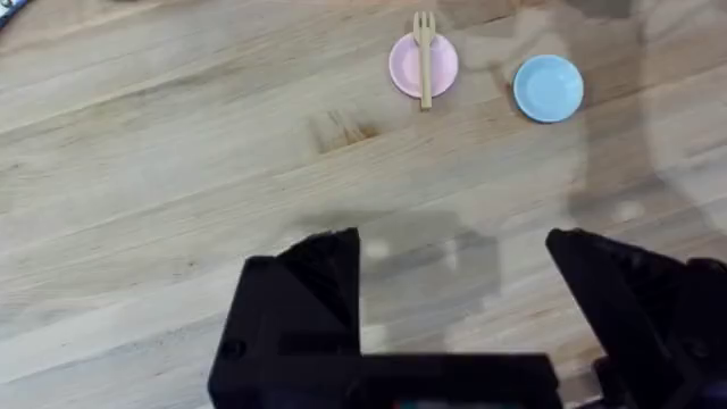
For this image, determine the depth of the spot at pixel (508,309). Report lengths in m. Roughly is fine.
0.47 metres
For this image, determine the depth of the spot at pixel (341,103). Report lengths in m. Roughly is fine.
0.48 metres
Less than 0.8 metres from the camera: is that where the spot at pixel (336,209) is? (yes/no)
yes
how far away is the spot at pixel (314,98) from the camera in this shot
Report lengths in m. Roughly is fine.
0.48 metres
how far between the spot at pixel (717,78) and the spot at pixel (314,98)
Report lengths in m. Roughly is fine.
0.47 metres
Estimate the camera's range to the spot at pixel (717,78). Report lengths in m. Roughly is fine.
0.49 metres
